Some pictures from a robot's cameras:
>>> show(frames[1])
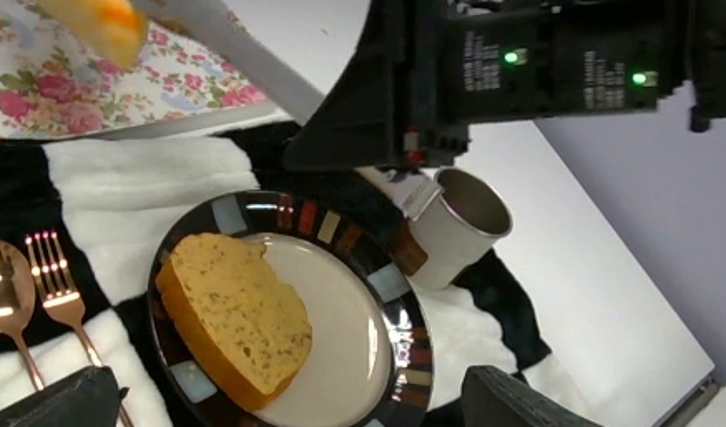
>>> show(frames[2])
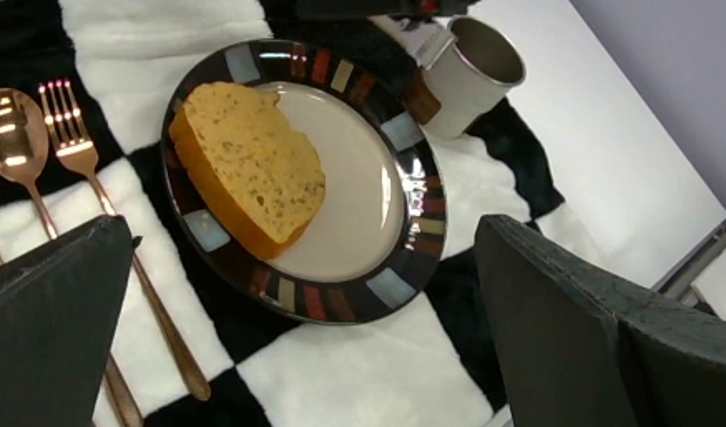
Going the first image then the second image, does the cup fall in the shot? no
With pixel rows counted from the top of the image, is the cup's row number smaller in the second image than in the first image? yes
